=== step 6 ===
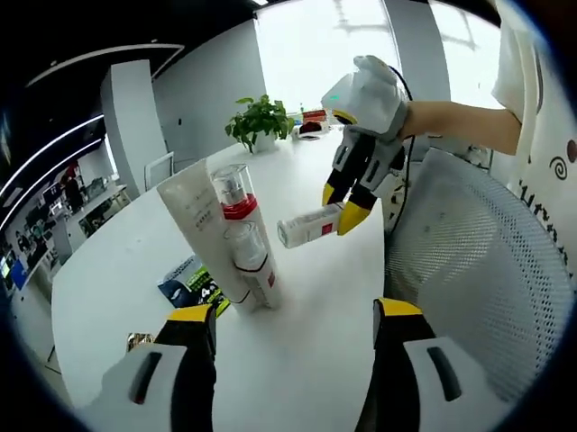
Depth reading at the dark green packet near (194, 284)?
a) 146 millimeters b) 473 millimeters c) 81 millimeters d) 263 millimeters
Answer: d)
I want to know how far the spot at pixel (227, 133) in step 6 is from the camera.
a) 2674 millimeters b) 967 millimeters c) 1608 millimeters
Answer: b)
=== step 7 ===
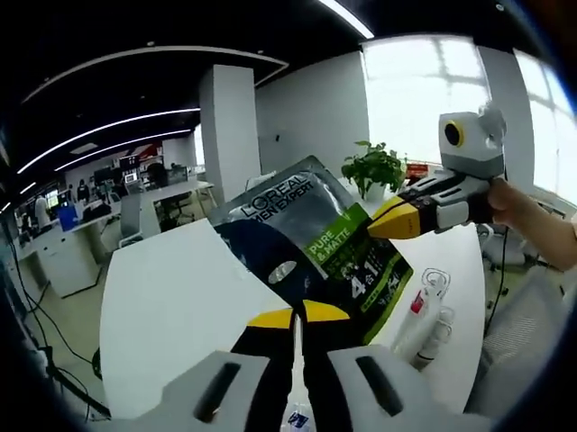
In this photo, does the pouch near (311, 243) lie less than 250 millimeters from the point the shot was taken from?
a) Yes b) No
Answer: a)
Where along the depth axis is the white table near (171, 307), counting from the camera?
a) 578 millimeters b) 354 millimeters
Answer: b)
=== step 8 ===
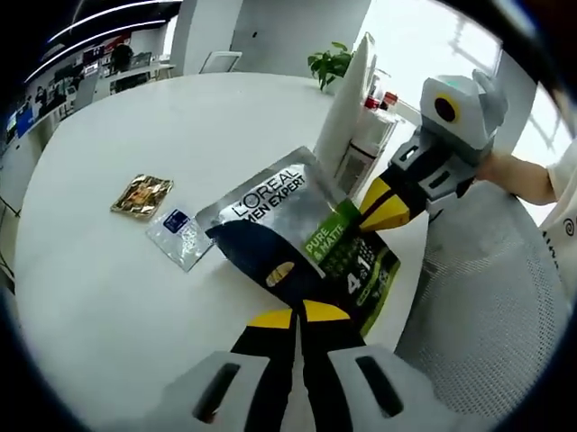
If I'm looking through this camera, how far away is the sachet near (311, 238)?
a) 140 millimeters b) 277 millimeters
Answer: a)
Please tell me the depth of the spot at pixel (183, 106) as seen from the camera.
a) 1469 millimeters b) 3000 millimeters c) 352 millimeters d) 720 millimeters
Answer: c)
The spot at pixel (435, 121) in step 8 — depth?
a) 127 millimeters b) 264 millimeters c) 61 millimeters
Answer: a)
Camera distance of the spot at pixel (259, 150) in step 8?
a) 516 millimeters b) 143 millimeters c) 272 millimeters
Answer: c)
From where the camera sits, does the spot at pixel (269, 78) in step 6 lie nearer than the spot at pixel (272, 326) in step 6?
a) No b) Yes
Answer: a)
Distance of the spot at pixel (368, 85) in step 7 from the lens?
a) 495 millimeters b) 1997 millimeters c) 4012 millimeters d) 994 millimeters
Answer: b)
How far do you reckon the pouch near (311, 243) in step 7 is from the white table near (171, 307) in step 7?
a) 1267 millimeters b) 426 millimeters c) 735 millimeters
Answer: b)
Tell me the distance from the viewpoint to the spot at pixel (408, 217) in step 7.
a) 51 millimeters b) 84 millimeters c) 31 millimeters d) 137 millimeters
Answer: d)
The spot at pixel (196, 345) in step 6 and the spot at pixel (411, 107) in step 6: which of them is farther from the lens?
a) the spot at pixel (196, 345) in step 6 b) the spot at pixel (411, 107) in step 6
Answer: b)
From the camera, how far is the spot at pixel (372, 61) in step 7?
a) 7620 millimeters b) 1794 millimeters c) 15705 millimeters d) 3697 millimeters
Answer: b)
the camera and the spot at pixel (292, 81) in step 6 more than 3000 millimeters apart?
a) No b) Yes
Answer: a)
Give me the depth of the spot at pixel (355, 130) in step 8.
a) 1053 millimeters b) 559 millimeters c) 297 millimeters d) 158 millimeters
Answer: d)
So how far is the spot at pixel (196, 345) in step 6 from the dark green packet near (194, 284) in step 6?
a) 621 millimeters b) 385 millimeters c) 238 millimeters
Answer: c)
